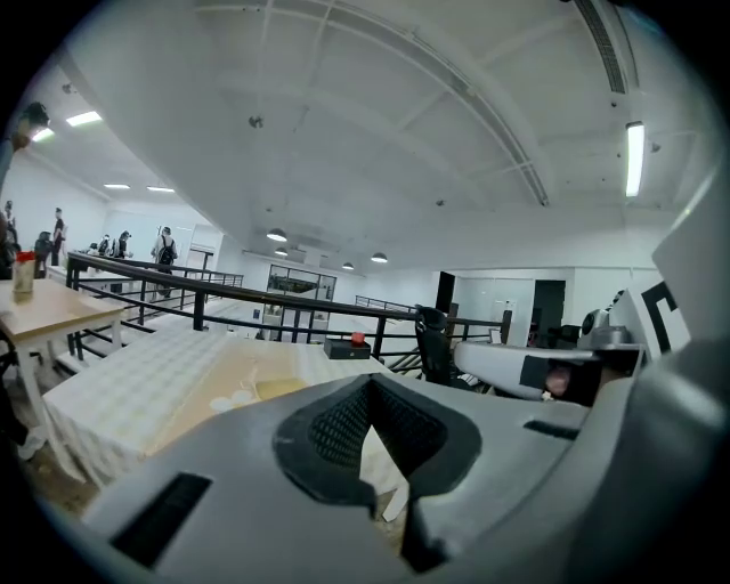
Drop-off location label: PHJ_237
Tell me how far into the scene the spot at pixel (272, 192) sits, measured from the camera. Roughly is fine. The spot at pixel (272, 192) sits about 4.0 m away.
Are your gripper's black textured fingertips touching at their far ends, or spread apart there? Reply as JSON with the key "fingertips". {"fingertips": "touching"}
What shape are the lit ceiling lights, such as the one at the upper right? Long, thin rectangles
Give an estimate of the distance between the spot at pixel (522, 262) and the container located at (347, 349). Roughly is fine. 4.0 m or so.
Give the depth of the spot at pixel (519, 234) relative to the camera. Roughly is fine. 3.0 m.
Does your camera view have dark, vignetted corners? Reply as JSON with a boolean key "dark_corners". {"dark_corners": true}
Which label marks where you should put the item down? PHJ_237
